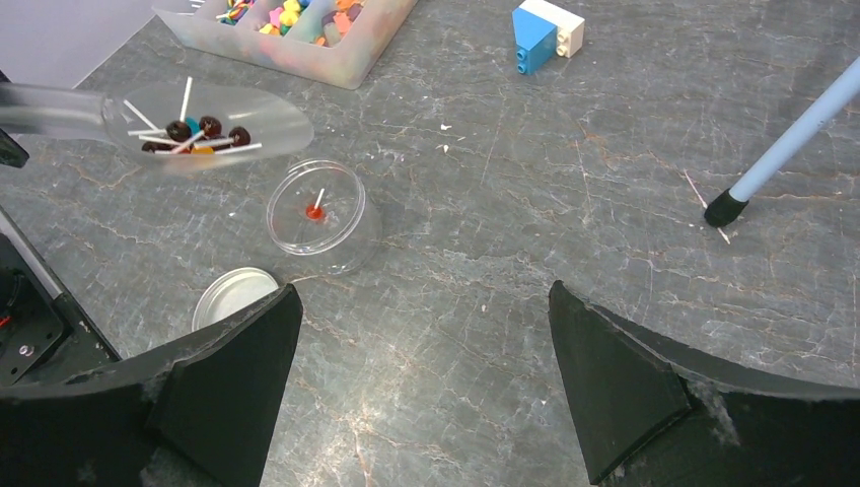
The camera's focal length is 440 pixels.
* **the blue-and-white block at column 532, row 29 ahead of fingertips along the gripper's pointing direction:** 33.0 centimetres.
* **required lateral move for the translucent scoop:** Left.
* **the translucent scoop distance along gripper axis:** 13.3 centimetres.
* **the blue-and-white block at column 532, row 29 side relative to gripper (left/right):** Right.
